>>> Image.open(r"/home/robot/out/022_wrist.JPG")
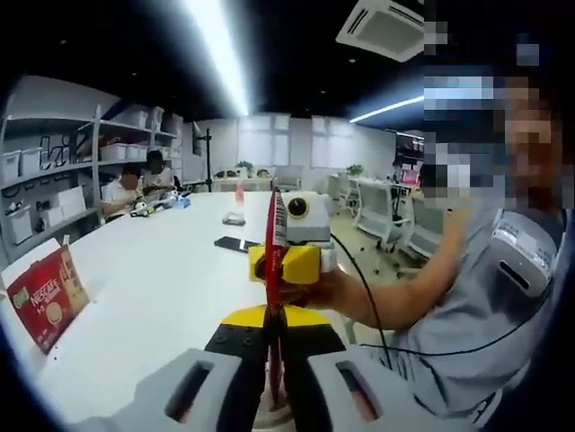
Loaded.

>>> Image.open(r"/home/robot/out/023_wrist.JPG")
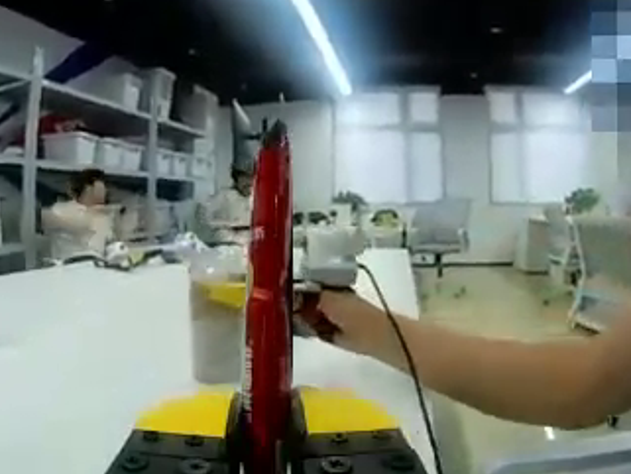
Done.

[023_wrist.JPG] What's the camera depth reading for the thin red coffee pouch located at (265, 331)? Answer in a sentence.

That's 10 cm.

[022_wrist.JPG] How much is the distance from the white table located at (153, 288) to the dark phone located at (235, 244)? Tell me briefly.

Straight line: 35 cm.

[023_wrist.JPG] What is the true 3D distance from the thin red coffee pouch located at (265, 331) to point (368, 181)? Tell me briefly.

roughly 524 cm

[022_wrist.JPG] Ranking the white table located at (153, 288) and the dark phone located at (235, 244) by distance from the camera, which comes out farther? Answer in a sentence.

The dark phone is more distant.

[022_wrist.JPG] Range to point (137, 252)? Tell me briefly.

56 cm.

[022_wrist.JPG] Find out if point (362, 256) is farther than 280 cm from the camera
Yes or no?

No

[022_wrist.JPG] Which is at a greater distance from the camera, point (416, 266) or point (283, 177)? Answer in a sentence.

Point (283, 177) lies farther out.

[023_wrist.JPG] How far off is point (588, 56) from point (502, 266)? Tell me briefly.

About 280 cm, straight-line.

